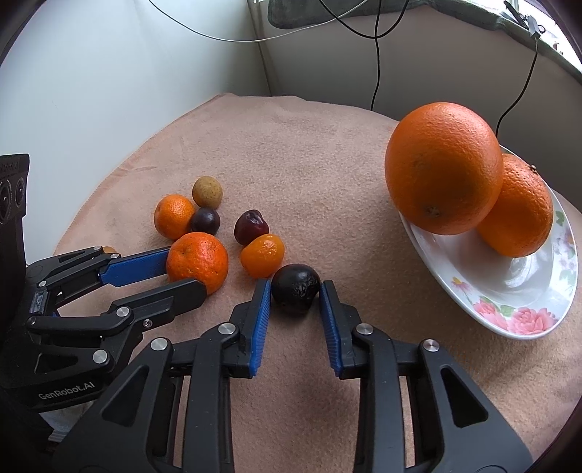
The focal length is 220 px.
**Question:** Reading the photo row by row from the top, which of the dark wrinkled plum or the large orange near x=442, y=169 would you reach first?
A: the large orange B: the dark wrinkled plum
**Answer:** A

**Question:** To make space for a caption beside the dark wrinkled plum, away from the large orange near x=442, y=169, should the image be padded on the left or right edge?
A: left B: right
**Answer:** A

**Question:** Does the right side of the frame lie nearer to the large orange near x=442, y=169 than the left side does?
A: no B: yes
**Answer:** B

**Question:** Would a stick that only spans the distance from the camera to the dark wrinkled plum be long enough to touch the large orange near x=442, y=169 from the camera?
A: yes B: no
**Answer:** A

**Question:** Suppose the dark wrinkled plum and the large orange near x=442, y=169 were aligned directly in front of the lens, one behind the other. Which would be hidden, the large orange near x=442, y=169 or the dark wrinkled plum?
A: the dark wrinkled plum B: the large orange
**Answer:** A

